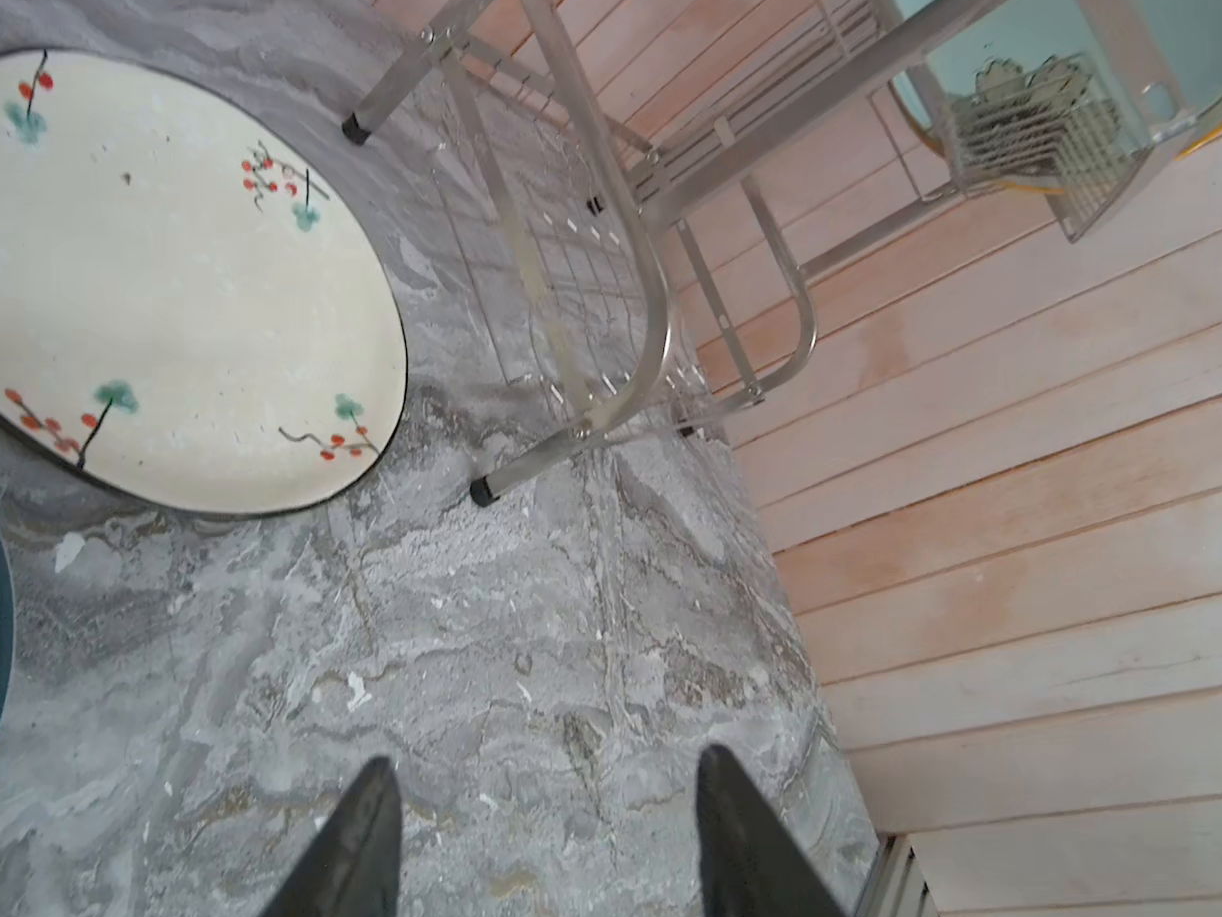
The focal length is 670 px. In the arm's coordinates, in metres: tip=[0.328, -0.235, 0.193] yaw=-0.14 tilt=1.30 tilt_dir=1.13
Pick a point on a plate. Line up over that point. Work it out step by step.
Plate: pixel (151, 295)
Spot straight below the gripper: (68, 910)
Offset right in the image ≈ -0.051 m, after correcting for the viewing angle (in raw pixels, the point is right of the landing spot)
Offset up in the image ≈ 0.185 m
Image right, in the arm's axes = (cos(yaw), sin(yaw)) = (cos(-0.14), sin(-0.14)) = (0.990, -0.140)
Image up, in the arm's axes = (-sin(yaw), cos(yaw)) = (0.140, 0.990)
Move = offset right * image right + offset up * image up = -0.051 * (0.990, -0.140) + 0.185 * (0.140, 0.990) = (-0.025, 0.190) m
New position = tip + move = (0.328, -0.235) + (-0.025, 0.190) = (0.303, -0.045) m
Length of the move = sqrt((-0.025)^2 + 0.190^2) = 0.192 m
Lined up to begin with (within 0.02 m)? 0.192 >= 0.02, so no
